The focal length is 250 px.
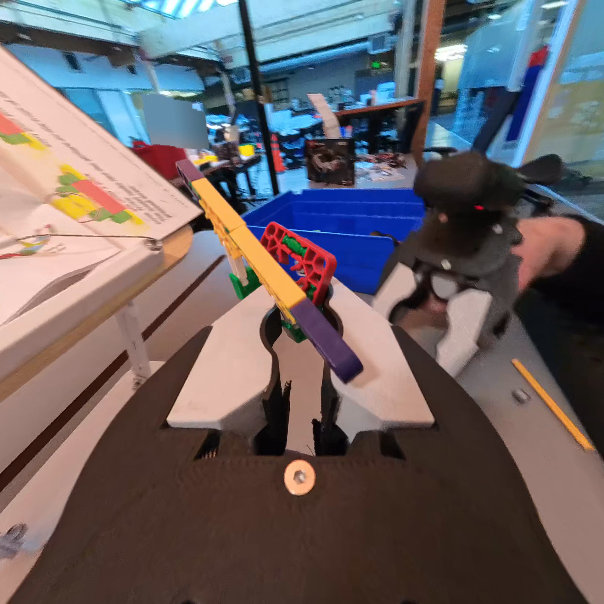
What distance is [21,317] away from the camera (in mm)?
124

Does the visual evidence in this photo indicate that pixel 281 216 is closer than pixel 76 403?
No

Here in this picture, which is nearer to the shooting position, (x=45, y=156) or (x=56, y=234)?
(x=56, y=234)

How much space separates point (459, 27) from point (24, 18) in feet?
24.740

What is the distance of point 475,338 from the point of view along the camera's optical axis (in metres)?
0.193

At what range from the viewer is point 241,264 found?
126 mm

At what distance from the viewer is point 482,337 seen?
191 millimetres

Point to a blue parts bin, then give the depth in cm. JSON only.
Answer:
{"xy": [343, 222], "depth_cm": 54.9}

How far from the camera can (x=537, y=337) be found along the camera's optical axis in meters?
0.279

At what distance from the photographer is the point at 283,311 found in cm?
9.0

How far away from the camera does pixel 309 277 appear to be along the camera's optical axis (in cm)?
11.1

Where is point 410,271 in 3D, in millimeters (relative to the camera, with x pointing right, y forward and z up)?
(99, 232, 28)

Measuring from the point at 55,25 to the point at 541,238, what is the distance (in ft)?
25.584

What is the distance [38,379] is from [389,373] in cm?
47.9

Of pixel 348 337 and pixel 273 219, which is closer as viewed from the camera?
pixel 348 337

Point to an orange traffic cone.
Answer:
(276, 152)

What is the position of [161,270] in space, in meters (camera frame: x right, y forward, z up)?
(-0.117, 0.212, 0.026)

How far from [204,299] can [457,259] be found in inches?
15.20

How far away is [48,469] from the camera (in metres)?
0.240
